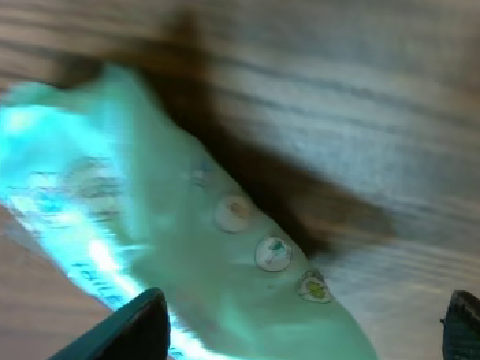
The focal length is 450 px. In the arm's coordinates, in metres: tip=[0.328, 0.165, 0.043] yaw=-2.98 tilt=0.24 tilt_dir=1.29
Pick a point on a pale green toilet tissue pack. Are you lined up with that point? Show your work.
Pale green toilet tissue pack: pixel (141, 219)
Where the gripper would land: (322, 162)
Offset right in the image ≈ -0.043 m
Offset up in the image ≈ 0.003 m
Image right, in the arm's axes = (cos(yaw), sin(yaw)) = (cos(-2.98), sin(-2.98)) = (-0.987, -0.161)
Image up, in the arm's axes = (-sin(yaw), cos(yaw)) = (0.161, -0.987)
Move = offset right · image right + offset up · image up = -0.043 · (-0.987, -0.161) + 0.003 · (0.161, -0.987) = (0.043, 0.004) m
Target = tip + move = (0.328, 0.165) + (0.043, 0.004) = (0.371, 0.169) m
Length of the move = √(0.043² + 0.004²) = 0.043 m
Lined up (within 0.02 m)? 0.043 ≥ 0.02, so no
